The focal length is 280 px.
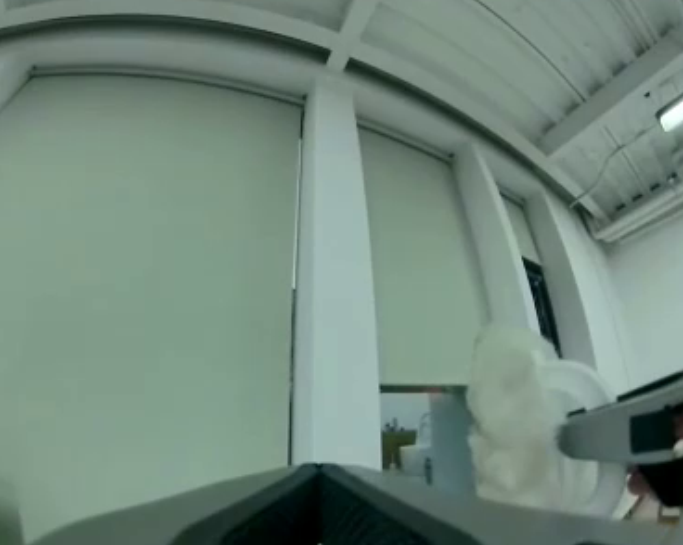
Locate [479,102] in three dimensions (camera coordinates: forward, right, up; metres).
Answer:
(1.874, 1.005, 1.276)

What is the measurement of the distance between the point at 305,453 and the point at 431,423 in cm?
82.0

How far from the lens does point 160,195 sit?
0.923 m

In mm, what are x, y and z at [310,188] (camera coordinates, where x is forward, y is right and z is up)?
(1059, -113, 321)

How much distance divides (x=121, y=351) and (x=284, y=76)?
1496 mm

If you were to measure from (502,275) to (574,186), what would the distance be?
1.894m

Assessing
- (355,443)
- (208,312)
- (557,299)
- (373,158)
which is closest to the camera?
(355,443)

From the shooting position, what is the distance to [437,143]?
6.003ft

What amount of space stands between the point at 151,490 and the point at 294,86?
1855 millimetres

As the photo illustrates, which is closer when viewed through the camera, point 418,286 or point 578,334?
point 418,286

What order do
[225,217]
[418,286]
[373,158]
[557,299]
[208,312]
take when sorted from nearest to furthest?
1. [208,312]
2. [225,217]
3. [418,286]
4. [373,158]
5. [557,299]

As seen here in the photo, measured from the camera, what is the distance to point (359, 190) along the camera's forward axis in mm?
1116

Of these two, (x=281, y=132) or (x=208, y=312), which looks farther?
(x=281, y=132)

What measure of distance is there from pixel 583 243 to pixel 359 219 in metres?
2.607

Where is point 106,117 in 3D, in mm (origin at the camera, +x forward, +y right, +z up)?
(974, -1013, 741)

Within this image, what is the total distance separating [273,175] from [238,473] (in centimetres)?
113.0

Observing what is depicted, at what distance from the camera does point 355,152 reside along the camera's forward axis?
4.011ft

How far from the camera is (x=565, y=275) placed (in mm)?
1878

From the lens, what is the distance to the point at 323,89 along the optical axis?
1395 mm

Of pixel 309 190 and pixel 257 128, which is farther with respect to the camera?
pixel 257 128

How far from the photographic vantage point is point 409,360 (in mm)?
1047

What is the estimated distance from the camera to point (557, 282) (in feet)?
6.280

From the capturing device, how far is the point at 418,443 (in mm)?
1142
